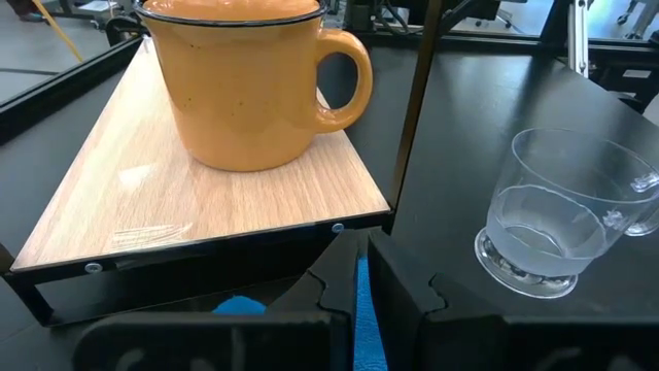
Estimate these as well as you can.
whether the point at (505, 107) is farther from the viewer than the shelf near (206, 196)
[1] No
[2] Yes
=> [2]
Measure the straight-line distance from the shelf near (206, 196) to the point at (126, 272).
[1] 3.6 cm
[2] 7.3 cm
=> [2]
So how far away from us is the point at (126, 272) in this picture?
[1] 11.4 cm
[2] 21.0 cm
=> [2]
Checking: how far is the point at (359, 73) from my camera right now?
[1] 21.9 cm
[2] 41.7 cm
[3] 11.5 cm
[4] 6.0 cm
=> [1]
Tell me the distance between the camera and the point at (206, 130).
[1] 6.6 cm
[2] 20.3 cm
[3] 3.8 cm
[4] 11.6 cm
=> [2]
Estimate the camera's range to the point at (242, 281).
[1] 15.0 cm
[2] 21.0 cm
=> [2]
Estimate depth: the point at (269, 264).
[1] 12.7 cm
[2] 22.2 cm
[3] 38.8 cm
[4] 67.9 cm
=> [2]
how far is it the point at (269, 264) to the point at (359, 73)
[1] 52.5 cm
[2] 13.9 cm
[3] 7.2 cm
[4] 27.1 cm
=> [2]
